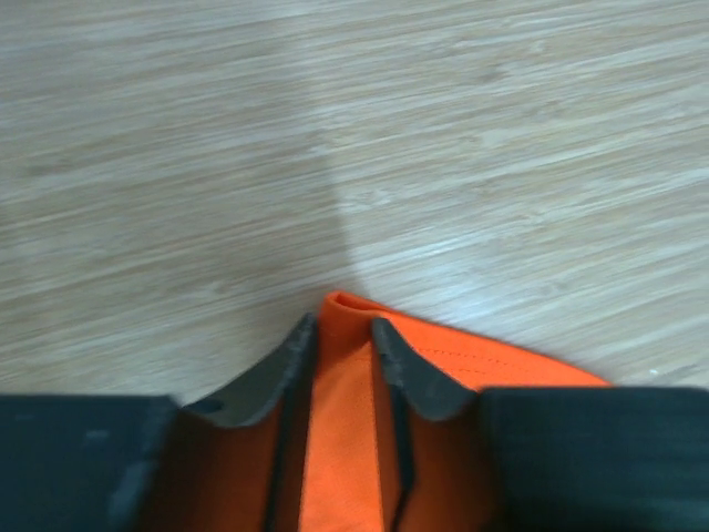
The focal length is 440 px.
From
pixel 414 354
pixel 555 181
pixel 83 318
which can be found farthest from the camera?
pixel 555 181

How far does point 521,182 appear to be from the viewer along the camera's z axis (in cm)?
16.3

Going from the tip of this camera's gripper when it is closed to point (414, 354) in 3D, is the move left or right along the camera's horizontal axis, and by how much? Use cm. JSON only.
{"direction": "right", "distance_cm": 1.8}

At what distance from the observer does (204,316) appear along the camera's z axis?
14.5cm

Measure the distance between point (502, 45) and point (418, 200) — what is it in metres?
0.063

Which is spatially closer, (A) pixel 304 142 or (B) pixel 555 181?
(A) pixel 304 142

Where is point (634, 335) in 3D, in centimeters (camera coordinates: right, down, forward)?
(11.8, 2.8, 18.3)

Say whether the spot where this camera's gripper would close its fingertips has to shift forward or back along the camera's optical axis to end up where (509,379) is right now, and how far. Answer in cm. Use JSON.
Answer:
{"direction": "forward", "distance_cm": 2.0}

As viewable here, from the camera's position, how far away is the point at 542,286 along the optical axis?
0.171 meters

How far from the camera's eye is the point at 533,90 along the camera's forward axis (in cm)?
16.0

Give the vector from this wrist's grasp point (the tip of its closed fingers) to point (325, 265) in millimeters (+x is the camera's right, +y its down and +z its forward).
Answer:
(-7, -19, 2)

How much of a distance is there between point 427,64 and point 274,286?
93mm

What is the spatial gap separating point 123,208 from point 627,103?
0.617ft

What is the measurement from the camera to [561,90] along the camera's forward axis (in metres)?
0.162

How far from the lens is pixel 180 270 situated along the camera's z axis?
14.2cm

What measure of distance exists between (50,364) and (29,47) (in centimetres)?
9.6

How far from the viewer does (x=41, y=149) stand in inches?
5.10

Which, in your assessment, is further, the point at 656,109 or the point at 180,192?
the point at 656,109

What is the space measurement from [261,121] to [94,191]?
0.185 ft

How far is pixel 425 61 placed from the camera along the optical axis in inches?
5.92

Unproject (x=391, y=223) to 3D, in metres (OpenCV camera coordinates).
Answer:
(0.013, -0.016, 0.155)

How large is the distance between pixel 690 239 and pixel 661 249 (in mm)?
15

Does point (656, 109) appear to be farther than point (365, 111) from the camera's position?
Yes

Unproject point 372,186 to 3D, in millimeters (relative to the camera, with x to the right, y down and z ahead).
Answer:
(6, -28, 152)

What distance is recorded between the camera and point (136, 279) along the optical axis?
140 mm

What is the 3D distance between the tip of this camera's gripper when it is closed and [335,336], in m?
0.007

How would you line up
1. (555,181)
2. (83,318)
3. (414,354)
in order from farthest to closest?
1. (555,181)
2. (83,318)
3. (414,354)
